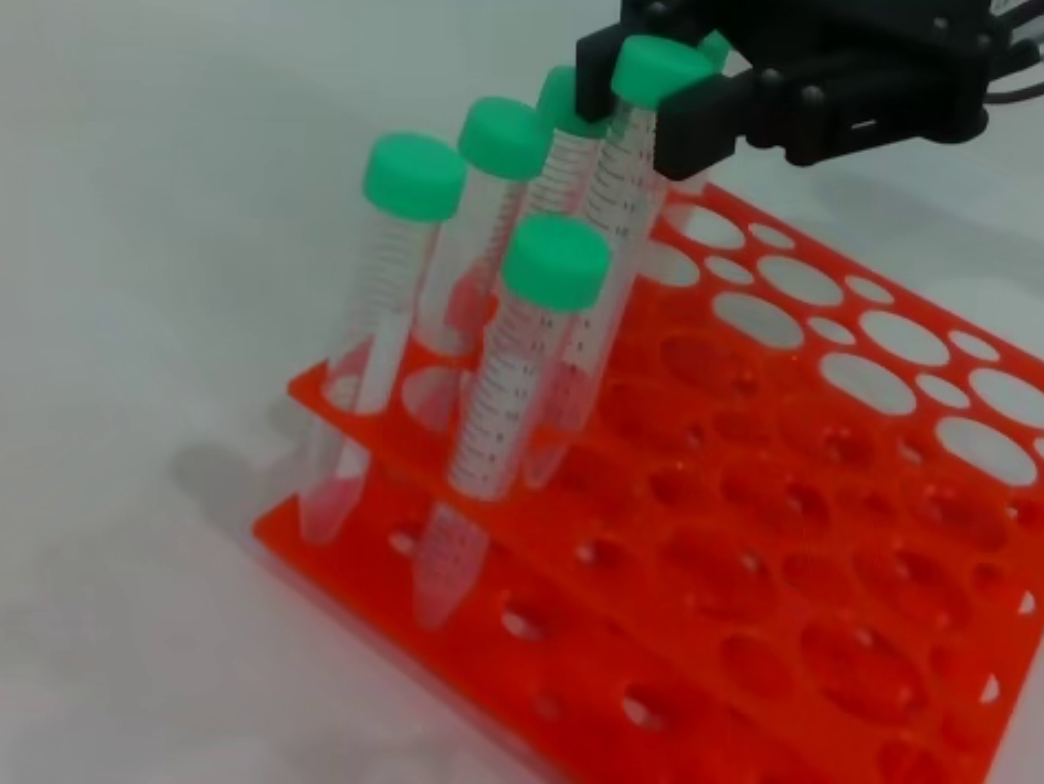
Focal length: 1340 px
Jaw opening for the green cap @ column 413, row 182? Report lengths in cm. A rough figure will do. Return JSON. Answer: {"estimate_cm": 2}
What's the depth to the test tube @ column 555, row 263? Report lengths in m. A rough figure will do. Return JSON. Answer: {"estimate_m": 0.26}
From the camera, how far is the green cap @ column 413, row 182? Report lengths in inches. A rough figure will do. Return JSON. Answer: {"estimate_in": 11}
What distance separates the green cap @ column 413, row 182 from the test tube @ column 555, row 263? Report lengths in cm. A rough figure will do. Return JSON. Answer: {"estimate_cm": 4}
